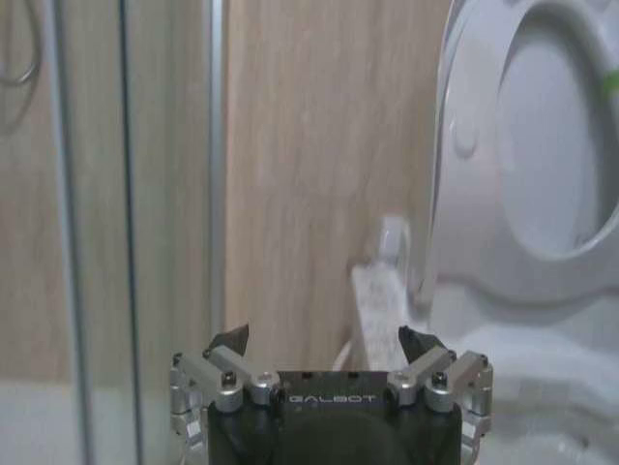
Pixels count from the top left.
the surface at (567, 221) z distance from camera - 0.523 m
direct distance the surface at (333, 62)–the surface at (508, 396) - 0.637 m
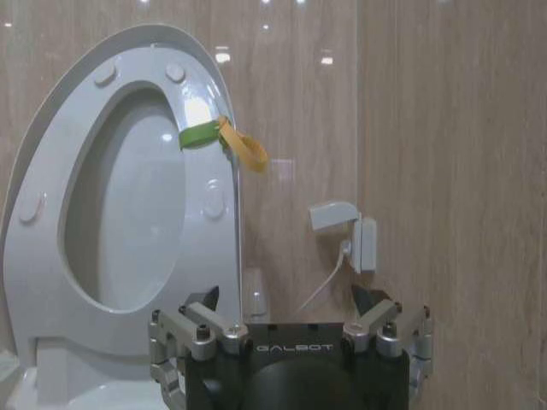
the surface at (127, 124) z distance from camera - 0.528 m
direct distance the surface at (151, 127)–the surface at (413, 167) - 0.484 m
